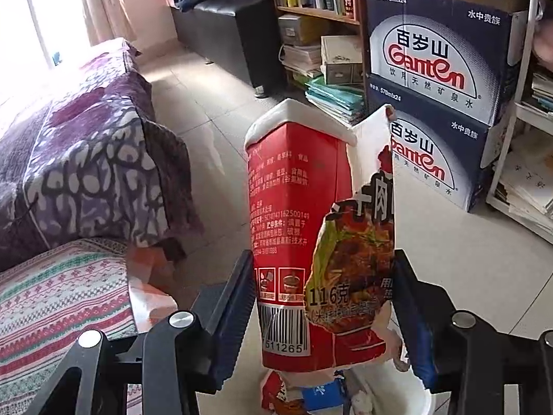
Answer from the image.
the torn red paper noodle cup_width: 48 millimeters.
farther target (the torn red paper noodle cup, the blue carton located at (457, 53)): The blue carton.
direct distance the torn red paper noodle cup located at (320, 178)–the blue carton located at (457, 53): 574 millimeters.
